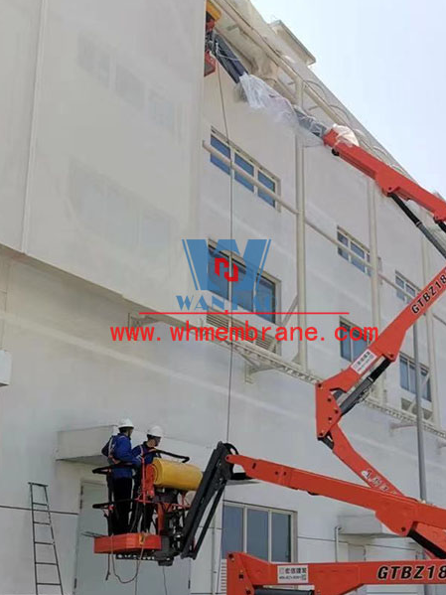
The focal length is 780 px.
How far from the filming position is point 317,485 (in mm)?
10459

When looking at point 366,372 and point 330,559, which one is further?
point 330,559

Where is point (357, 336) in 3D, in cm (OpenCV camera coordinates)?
(419, 122, 2443)

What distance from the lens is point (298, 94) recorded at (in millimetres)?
22640

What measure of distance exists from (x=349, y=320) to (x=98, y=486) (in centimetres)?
1165

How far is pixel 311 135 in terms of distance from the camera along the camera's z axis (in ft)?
62.5

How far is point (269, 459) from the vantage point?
62.3ft

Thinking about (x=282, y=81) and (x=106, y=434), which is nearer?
(x=106, y=434)

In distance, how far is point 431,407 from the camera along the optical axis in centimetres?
2859

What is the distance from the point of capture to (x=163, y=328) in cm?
1667

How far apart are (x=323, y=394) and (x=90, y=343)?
4577 millimetres

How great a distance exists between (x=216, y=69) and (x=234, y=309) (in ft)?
20.1

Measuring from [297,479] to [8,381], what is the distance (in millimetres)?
4404

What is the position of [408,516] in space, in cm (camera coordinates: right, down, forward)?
(245, 288, 1014)

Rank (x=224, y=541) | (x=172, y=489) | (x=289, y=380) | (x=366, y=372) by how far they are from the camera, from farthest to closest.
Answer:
1. (x=289, y=380)
2. (x=224, y=541)
3. (x=366, y=372)
4. (x=172, y=489)

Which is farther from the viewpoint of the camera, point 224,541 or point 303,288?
point 303,288

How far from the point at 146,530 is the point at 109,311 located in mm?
5360

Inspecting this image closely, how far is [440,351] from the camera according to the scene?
30266 millimetres

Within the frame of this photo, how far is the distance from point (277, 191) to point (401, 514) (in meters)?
13.4

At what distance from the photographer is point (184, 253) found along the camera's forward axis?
15757 mm

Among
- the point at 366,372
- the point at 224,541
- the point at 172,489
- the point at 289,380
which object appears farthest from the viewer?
the point at 289,380

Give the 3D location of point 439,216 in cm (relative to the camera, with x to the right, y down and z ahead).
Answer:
(435, -163, 1584)

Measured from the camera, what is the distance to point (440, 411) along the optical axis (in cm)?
2930
